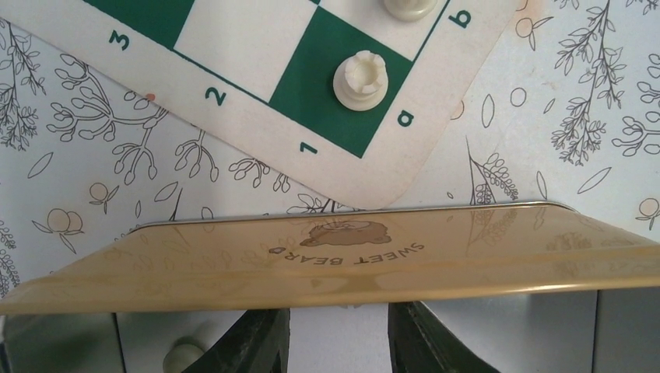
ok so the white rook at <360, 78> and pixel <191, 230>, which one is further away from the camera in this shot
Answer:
pixel <191, 230>
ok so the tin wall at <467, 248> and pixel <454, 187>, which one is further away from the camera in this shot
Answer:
pixel <454, 187>
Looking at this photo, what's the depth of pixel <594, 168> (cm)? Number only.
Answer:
12.0
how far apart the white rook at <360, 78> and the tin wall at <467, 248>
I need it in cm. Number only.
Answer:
5.3
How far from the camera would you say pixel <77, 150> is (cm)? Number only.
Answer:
12.3
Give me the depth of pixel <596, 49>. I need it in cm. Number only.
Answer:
11.3
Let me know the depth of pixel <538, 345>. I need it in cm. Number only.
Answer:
12.7
